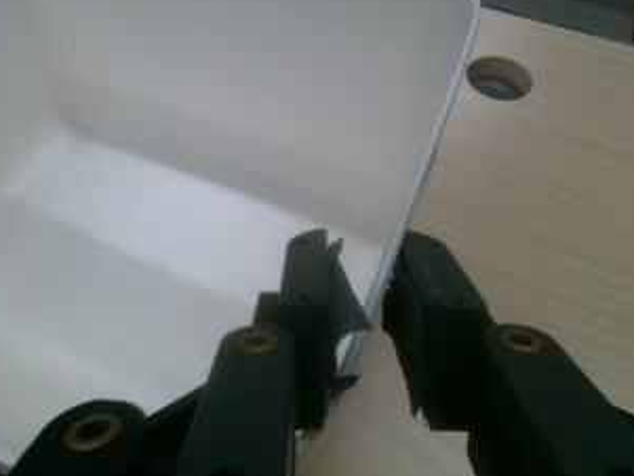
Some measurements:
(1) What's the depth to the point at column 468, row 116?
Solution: 323 millimetres from the camera.
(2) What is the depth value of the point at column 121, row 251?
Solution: Somewhere near 262 millimetres.
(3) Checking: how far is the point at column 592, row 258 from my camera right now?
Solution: Roughly 264 millimetres from the viewpoint.
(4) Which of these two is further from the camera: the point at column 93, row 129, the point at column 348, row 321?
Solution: The point at column 93, row 129.
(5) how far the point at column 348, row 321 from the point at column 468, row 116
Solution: Around 281 millimetres.
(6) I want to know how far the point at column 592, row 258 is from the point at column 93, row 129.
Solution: They're about 320 millimetres apart.
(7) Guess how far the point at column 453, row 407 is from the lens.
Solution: It's about 76 millimetres away.
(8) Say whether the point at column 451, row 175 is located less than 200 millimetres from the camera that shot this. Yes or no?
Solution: No
